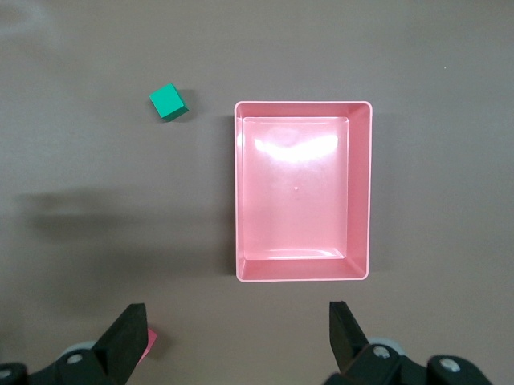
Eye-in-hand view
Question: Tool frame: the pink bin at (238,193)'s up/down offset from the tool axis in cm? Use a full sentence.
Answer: Looking through the wrist camera, the vertical separation between the gripper's forward line and the pink bin at (238,193) is 1.0 centimeters up.

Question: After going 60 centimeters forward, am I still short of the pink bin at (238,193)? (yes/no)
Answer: no

